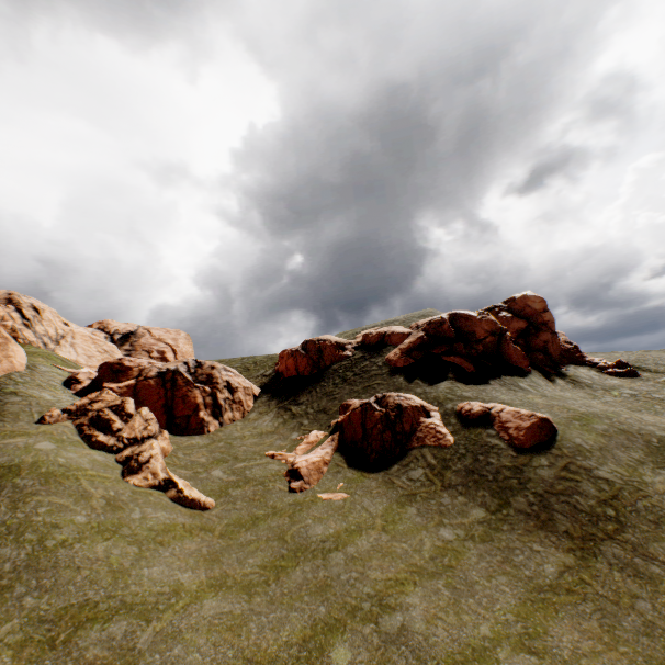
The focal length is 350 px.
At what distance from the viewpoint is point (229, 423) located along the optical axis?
27.8 m

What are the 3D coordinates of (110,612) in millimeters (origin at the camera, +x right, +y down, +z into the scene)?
(-6676, 8458, 10295)

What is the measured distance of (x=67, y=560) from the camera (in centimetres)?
1153

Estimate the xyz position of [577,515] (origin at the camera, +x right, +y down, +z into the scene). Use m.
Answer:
(10.02, 7.52, 14.28)

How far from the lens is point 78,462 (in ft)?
52.6

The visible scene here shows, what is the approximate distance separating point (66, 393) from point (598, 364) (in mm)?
46616

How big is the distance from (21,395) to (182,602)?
18.4m

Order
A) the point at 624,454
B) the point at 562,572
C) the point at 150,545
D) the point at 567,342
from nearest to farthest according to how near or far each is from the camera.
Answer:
the point at 562,572
the point at 150,545
the point at 624,454
the point at 567,342

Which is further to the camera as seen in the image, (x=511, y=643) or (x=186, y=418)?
(x=186, y=418)

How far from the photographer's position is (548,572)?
1232 centimetres

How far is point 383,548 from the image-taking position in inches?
548

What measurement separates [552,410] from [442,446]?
7556 millimetres

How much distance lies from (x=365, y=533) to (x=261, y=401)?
1840 centimetres

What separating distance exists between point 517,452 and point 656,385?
22.5 metres

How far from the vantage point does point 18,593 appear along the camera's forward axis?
10.2m

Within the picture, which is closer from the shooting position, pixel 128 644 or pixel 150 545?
pixel 128 644

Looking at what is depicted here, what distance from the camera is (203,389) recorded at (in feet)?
90.6

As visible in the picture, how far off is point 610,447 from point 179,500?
2143cm

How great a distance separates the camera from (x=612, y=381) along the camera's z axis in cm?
3181

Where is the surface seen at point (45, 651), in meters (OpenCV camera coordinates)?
(-7.62, 8.49, 9.06)

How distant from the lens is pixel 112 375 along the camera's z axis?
2722 centimetres

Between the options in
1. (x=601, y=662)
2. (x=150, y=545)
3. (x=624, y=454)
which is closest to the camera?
(x=601, y=662)

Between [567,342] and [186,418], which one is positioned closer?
[186,418]
